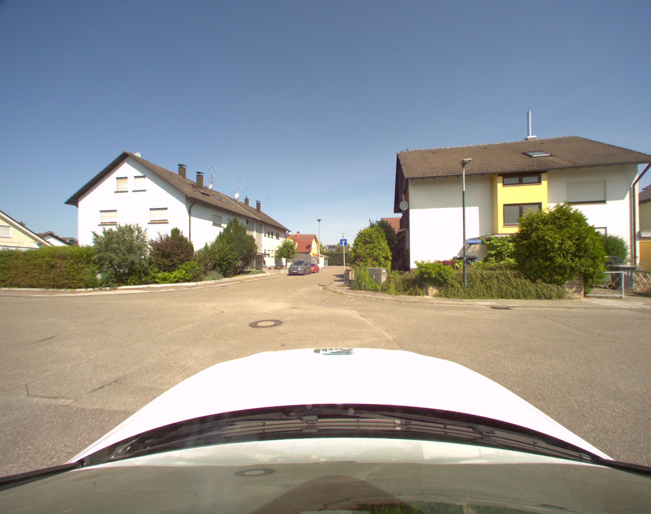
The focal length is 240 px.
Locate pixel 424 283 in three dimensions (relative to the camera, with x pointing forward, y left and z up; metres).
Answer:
(9.97, -3.86, -1.12)

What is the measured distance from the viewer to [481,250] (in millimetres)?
15804

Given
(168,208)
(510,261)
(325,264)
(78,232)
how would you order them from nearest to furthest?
(510,261), (168,208), (78,232), (325,264)

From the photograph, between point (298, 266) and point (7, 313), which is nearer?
point (7, 313)

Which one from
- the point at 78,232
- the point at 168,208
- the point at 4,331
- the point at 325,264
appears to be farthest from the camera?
the point at 325,264

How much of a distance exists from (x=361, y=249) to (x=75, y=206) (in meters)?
24.7

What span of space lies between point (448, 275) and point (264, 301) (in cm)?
723

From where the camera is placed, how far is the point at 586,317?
6249 mm

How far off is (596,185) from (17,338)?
82.7ft

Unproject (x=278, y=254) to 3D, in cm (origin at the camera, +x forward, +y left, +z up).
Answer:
(3651, 766, 15)

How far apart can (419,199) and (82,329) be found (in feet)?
56.0

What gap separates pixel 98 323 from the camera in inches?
246

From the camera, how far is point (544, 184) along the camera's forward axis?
47.5 ft

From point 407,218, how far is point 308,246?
144 feet

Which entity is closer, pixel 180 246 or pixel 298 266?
pixel 180 246

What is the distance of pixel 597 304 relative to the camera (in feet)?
25.6

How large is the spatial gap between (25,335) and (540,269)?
582 inches

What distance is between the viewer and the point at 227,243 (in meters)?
21.2

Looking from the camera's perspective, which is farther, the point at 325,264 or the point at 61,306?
the point at 325,264

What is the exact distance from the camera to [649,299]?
328 inches

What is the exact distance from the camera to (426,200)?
1657 cm

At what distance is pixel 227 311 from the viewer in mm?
7523

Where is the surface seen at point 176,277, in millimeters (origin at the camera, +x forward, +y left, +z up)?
(15860, 9982, -1431)
